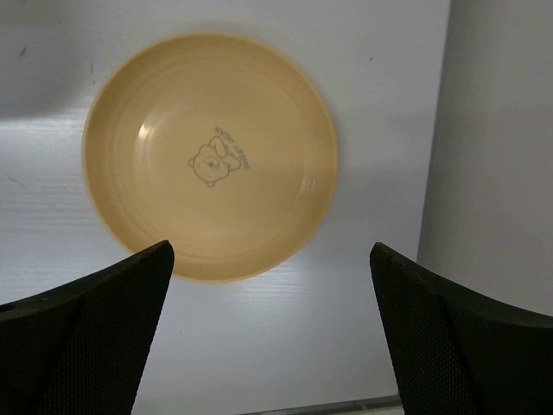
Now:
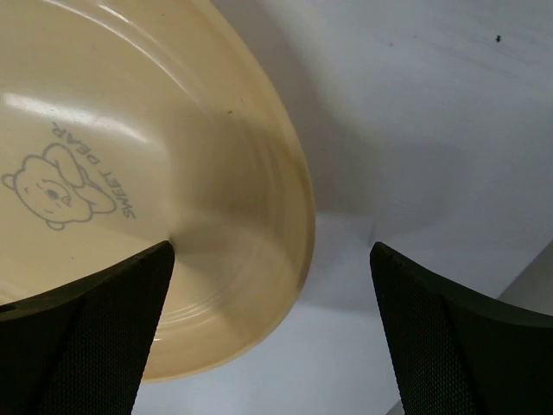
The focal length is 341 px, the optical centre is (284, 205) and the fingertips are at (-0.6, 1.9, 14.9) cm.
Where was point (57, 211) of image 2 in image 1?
[212, 174]
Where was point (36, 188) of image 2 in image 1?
[203, 163]
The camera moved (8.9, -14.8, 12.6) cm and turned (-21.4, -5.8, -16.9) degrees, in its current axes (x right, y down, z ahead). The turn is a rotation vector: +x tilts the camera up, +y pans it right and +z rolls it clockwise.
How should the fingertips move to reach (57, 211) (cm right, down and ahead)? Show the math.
Match in image 1: (212, 174)
Lens distortion: small
Without the rotation = (212, 174) rotated by (21.4, 5.8, 16.9) degrees = (274, 20)
Shift in x = 274 - 57 = 217 px
Pixels from centre = 274 - 284 = -10 px
Depth = (focal length × move right - pixels from centre × move ahead) / shift = (341 × 8.9 - (-10) × 12.6) / 217 = (3034.9 - (-126)) / 217 = 3160.9 / 217 = 14.6 cm
Right of the camera ≈ -9.9 cm
Down from the camera ≈ 0.3 cm
From the fingertips = (right, down, depth) - fingertips = (-9.9, 0.3, 14.6) - (-0.6, 1.9, 14.9) = (-9.3, -1.6, -0.3) cm
Is that point where the fingertips would close? no
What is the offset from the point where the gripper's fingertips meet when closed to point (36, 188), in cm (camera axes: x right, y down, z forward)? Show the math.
Match in image 1: (203, 163)
Lens distortion: small
Without the rotation = (203, 163) rotated by (21.4, 5.8, 16.9) degrees = (268, 4)
Shift in x = 268 - 36 = 232 px
Pixels from centre = 268 - 284 = -16 px
Depth = (focal length × move right - pixels from centre × move ahead) / shift = (341 × 8.9 - (-16) × 12.6) / 232 = (3034.9 - (-201.6)) / 232 = 3236.5 / 232 = 14.0 cm
Right of the camera ≈ -10.4 cm
Down from the camera ≈ -0.7 cm
From the fingertips = (right, down, depth) - fingertips = (-10.4, -0.7, 14.0) - (-0.6, 1.9, 14.9) = (-9.8, -2.6, -0.9) cm
Is that point where the fingertips would close? no
